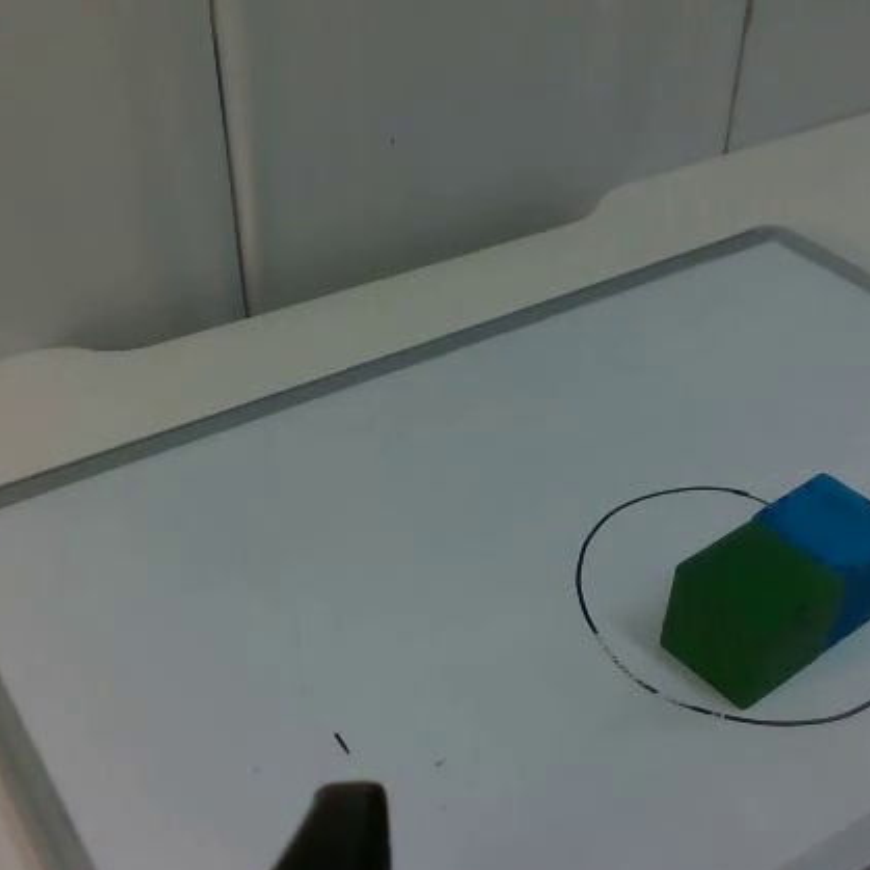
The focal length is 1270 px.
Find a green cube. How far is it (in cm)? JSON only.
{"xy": [752, 607], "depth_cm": 49.8}
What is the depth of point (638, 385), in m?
0.71
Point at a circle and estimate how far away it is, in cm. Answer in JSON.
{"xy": [659, 686], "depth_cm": 53.2}
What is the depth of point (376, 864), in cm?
10.2
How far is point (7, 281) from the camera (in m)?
0.71
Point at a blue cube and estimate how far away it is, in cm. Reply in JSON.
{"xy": [825, 520], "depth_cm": 53.6}
